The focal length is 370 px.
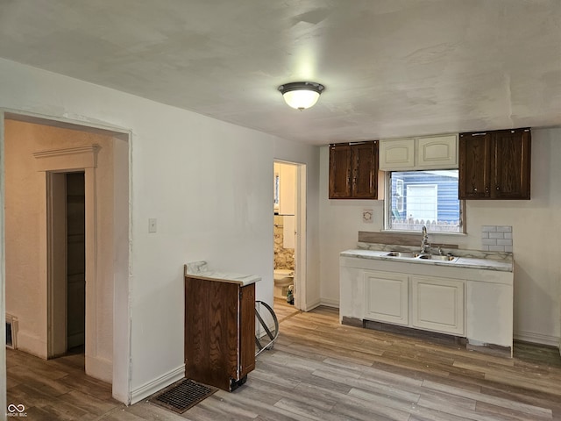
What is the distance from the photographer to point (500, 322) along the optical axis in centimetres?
370

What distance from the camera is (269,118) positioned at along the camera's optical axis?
3475 millimetres

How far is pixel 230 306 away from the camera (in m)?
2.99

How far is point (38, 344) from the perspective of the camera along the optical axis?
11.8 ft

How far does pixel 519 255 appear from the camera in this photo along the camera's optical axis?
4.11 m

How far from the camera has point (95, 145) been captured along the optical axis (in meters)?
3.13

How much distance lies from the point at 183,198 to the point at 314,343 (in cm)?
212

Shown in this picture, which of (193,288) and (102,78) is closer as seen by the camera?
(102,78)

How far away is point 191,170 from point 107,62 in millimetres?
1293

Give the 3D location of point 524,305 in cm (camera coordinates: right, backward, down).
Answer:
(269, -408, 105)

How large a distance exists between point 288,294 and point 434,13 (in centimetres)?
453

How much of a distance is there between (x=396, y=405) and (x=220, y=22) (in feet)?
9.21

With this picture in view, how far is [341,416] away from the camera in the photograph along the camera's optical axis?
104 inches

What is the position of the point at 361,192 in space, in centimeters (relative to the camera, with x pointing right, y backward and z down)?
(106, -482, -23)

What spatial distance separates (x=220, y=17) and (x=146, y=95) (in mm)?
1406

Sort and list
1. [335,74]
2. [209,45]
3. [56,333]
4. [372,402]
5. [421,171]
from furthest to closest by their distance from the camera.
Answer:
[421,171] > [56,333] > [372,402] > [335,74] > [209,45]

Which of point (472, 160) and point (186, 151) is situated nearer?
point (186, 151)

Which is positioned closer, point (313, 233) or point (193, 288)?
point (193, 288)

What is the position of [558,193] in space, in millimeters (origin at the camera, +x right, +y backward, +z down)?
(2936, -3906, -180)

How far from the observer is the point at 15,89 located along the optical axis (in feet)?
6.88

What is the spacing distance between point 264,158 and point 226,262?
1268 millimetres

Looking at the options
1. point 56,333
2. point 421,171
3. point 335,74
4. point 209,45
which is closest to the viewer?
point 209,45

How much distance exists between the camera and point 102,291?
10.5ft
